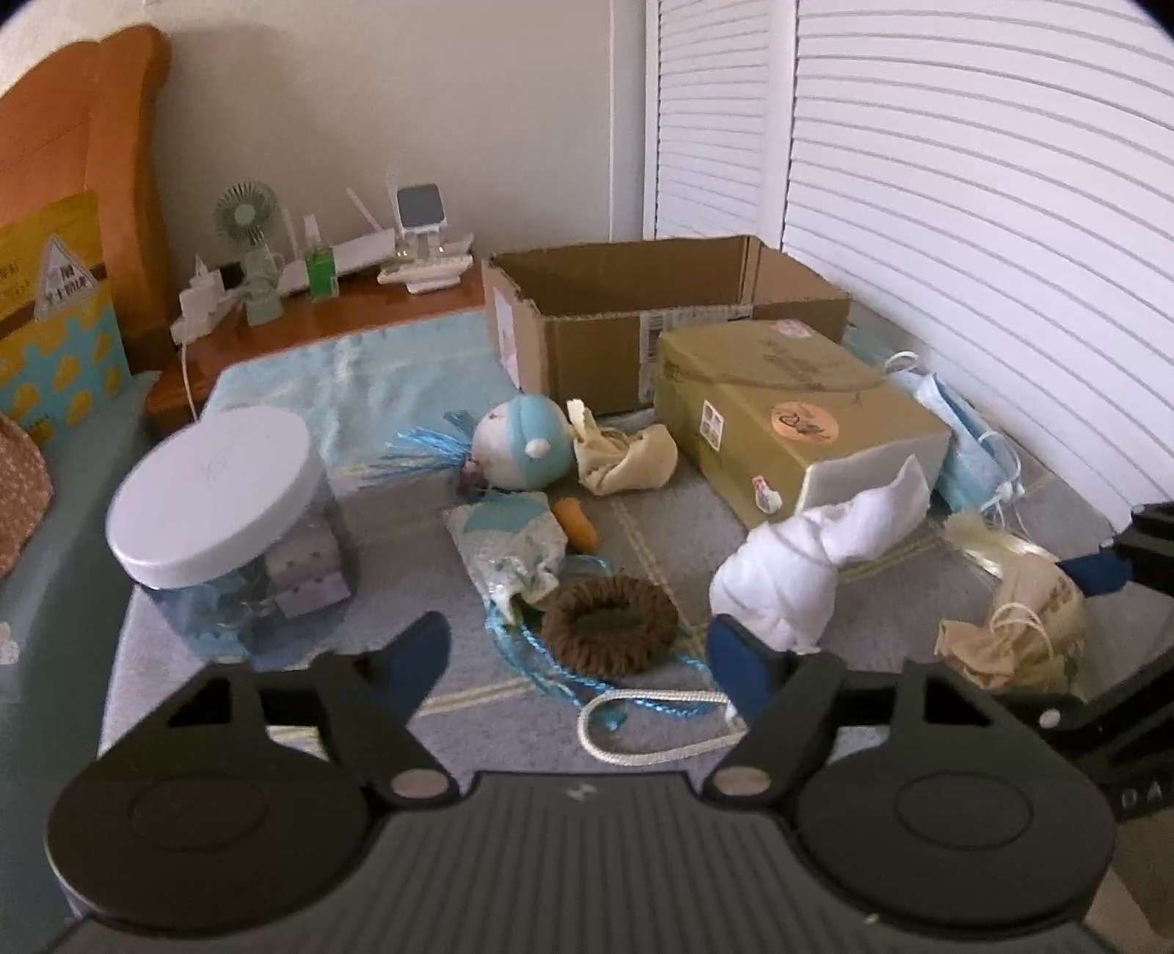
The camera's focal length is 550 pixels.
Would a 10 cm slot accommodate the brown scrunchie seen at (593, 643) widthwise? Yes.
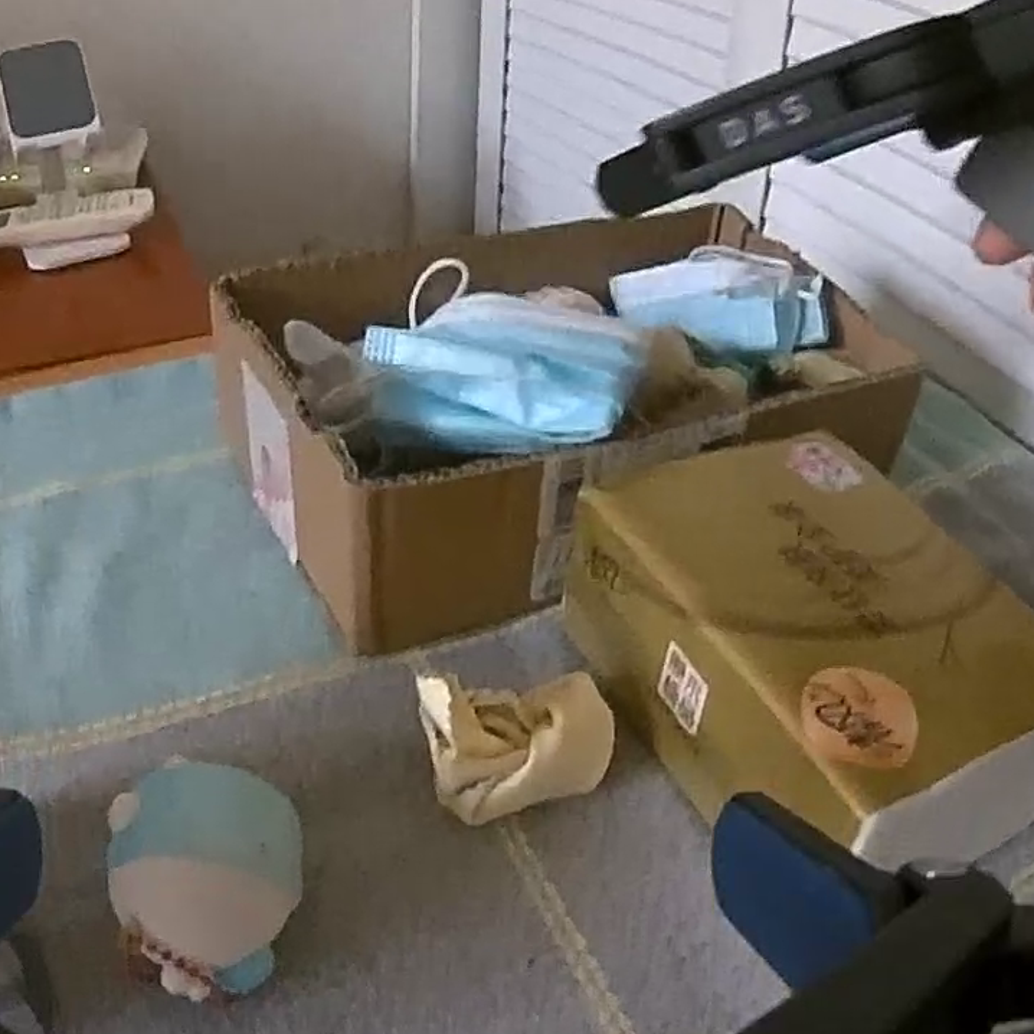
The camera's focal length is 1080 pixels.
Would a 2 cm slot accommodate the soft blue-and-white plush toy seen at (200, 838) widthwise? No.
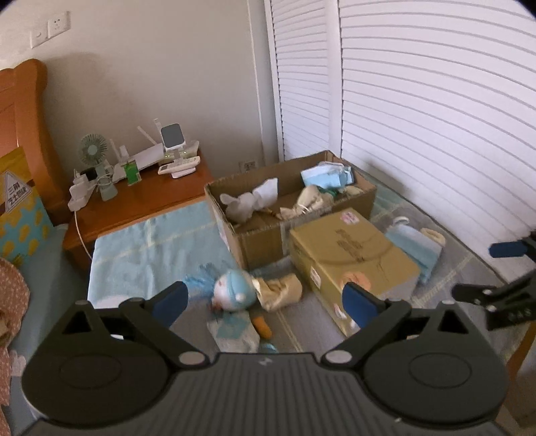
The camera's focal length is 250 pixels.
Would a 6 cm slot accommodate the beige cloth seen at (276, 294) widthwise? Yes.
